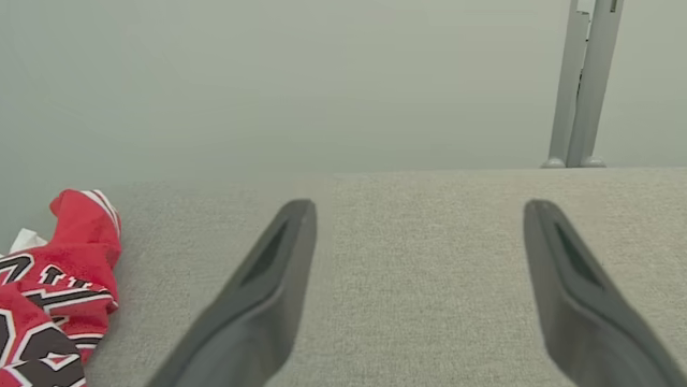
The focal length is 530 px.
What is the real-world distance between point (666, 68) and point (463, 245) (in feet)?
1.853

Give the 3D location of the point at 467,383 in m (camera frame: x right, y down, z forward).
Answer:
(0.067, 0.102, 0.276)

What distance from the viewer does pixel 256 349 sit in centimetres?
7.8

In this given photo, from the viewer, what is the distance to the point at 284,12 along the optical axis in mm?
718

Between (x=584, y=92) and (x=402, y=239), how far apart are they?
20.25 inches

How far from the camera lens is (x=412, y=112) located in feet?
2.555

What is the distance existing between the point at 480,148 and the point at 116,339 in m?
0.609

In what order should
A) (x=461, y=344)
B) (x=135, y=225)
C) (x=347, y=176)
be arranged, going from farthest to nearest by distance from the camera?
(x=347, y=176) > (x=135, y=225) > (x=461, y=344)

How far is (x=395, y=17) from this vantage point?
28.07 inches

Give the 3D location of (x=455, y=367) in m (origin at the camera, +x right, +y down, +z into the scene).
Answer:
(0.062, 0.096, 0.286)

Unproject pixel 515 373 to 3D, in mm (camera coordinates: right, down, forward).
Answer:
(94, 99, 279)

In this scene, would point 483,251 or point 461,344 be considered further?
point 483,251

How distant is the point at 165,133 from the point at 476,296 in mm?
613

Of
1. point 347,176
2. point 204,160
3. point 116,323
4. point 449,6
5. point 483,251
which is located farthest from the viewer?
point 204,160

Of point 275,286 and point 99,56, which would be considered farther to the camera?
point 99,56

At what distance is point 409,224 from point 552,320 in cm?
33.2

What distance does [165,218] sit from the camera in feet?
1.494

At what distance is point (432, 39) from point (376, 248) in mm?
437

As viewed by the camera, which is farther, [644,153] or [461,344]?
[644,153]

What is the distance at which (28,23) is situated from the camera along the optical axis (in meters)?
0.740

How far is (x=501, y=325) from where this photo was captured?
12.18 inches

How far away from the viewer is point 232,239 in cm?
41.5

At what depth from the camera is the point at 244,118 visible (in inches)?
31.32
